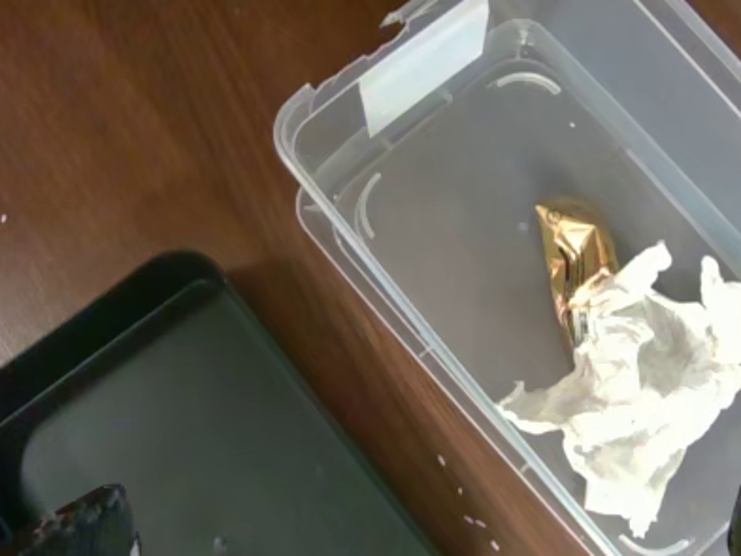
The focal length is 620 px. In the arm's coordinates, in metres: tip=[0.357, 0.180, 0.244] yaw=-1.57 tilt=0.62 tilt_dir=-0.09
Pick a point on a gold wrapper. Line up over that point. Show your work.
Gold wrapper: at (577, 242)
Where the gripper would land: (406, 429)
Gap right in the picture ≈ 0.090 m
Gap up in the picture ≈ 0.102 m
Picture right, in the arm's axes = (cos(yaw), sin(yaw)) = (cos(-1.57), sin(-1.57)) = (0.001, -1.000)
Picture up, in the arm's axes = (-sin(yaw), cos(yaw)) = (1.000, 0.001)
Move = gap right · picture right + gap up · picture up = 0.090 · (0.001, -1.000) + 0.102 · (1.000, 0.001) = (0.102, -0.090) m
Goal = tip + move = (0.357, 0.180) + (0.102, -0.090) = (0.459, 0.090) m
Length of the move = √(0.102² + (-0.090)²) = 0.136 m
Lined up already (within 0.02 m)? 0.136 ≥ 0.02, so no
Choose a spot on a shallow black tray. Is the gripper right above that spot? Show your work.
Shallow black tray: at (155, 400)
Where the gripper would land: (406, 429)
Gap right in the picture ≈ -0.138 m
Gap up in the picture ≈ 0.013 m
Picture right, in the arm's axes = (cos(yaw), sin(yaw)) = (cos(-1.57), sin(-1.57)) = (0.001, -1.000)
Picture up, in the arm's axes = (-sin(yaw), cos(yaw)) = (1.000, 0.001)
Move = gap right · picture right + gap up · picture up = -0.138 · (0.001, -1.000) + 0.013 · (1.000, 0.001) = (0.013, 0.138) m
Goal = tip + move = (0.357, 0.180) + (0.013, 0.138) = (0.370, 0.318) m
Length of the move = √(0.013² + 0.138²) = 0.139 m
Lined up (within 0.02 m)? 0.139 ≥ 0.02, so no
